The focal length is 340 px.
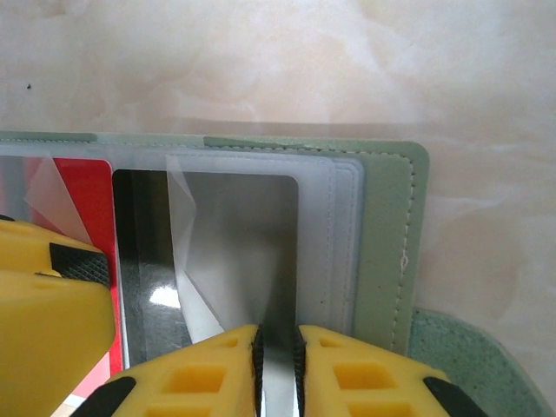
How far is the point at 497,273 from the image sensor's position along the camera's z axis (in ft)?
0.26

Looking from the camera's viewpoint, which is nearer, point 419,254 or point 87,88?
point 419,254

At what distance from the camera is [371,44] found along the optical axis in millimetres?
80

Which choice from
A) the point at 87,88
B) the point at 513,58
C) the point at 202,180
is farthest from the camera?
the point at 87,88

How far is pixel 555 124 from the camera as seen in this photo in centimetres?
7.0

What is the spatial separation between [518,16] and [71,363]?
122 mm

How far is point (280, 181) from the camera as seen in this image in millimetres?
85

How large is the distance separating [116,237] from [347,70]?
0.08 meters

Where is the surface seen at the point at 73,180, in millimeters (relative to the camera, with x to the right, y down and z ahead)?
(-64, -10, 107)

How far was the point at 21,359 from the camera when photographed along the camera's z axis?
6.3 centimetres

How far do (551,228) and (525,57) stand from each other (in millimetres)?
37

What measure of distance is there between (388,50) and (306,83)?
0.068 feet

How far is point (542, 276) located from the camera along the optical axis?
0.08 metres

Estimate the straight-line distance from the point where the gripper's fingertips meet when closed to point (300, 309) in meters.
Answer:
0.01

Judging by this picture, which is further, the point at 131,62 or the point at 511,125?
the point at 131,62

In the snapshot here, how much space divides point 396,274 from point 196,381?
0.164 feet

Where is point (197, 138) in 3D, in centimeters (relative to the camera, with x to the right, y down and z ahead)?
(-2.4, -2.2, 10.0)

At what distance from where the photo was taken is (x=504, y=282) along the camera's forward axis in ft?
0.26

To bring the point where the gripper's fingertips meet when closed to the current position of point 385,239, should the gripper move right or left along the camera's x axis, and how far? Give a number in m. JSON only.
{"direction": "right", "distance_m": 0.024}

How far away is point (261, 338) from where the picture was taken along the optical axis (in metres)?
0.09

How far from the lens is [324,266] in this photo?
0.280ft

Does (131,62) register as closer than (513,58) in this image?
No

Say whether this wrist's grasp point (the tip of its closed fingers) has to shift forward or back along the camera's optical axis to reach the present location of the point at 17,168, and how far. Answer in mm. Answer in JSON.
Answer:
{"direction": "forward", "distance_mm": 23}

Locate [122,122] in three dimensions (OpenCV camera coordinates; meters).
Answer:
(-0.050, -0.029, 0.110)

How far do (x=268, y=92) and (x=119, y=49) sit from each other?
0.05 meters

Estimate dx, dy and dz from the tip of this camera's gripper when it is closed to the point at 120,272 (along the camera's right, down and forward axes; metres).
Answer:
(-0.050, -0.016, 0.013)

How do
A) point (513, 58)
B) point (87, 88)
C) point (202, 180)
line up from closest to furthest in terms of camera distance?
point (513, 58) < point (202, 180) < point (87, 88)
